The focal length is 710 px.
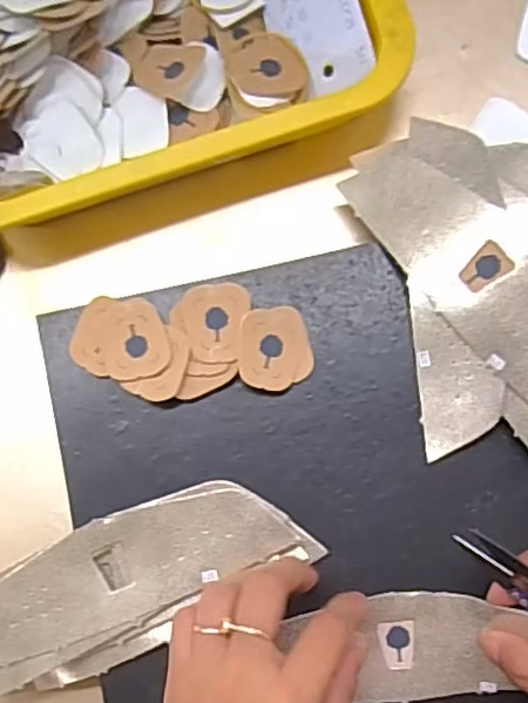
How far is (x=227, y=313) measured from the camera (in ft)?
1.184

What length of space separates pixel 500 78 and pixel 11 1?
0.854 feet

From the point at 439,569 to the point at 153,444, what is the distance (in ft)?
0.512

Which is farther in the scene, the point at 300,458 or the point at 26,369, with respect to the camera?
the point at 26,369

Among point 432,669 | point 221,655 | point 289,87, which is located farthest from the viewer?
point 289,87

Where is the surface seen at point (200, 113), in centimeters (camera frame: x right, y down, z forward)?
(-3.3, -12.1, 39.5)

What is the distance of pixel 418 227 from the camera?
36.3cm

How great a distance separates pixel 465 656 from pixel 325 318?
0.181m

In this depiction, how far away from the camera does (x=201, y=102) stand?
39.6cm

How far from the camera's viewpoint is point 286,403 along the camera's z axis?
1.176 ft

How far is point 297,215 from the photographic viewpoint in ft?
1.369

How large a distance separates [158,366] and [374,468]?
4.73 inches

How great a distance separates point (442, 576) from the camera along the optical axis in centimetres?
33.0

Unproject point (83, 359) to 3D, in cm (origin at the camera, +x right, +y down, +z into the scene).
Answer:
(-9.2, 0.6, 36.7)

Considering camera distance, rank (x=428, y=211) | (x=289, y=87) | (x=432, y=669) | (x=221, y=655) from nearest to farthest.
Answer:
(x=221, y=655), (x=432, y=669), (x=428, y=211), (x=289, y=87)

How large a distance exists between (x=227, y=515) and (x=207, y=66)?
234mm

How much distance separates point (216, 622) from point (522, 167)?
0.871ft

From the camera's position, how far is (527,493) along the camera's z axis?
34.1 centimetres

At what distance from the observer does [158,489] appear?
35.3 centimetres

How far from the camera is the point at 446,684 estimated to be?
0.320 meters

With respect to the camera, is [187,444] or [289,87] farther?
[289,87]

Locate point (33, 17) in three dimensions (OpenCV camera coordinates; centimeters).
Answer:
(-11.6, -16.5, 39.1)

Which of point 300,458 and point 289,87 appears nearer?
point 300,458
